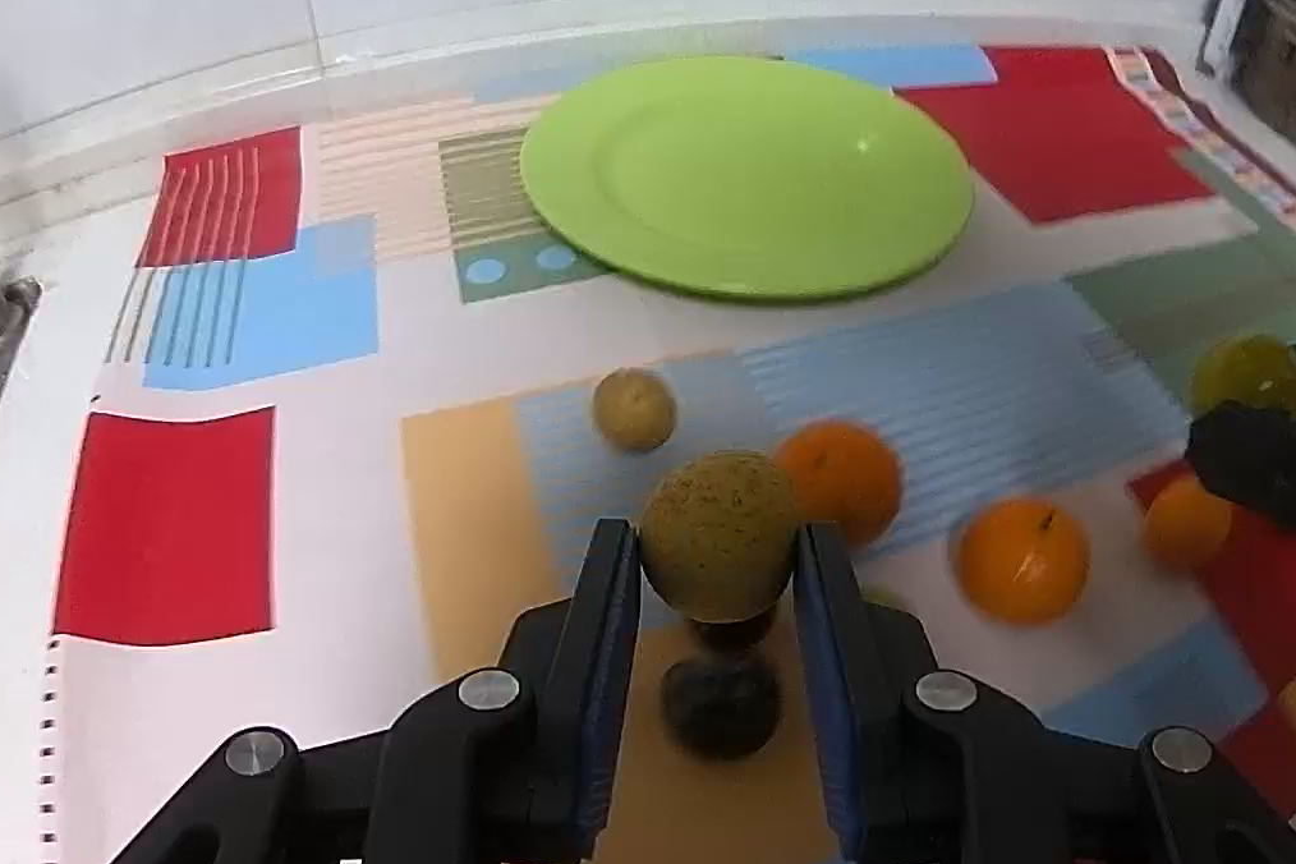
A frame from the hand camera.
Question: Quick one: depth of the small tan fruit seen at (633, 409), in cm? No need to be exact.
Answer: 25 cm

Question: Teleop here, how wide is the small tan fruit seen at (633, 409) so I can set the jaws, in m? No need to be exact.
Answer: 0.03 m

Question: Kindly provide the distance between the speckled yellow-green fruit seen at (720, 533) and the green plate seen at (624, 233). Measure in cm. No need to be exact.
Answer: 23 cm

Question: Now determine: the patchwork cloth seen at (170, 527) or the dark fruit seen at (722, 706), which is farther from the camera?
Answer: the patchwork cloth

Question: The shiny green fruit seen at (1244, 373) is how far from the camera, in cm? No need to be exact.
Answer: 12 cm

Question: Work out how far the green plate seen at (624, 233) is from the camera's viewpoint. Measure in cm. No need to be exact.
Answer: 32 cm

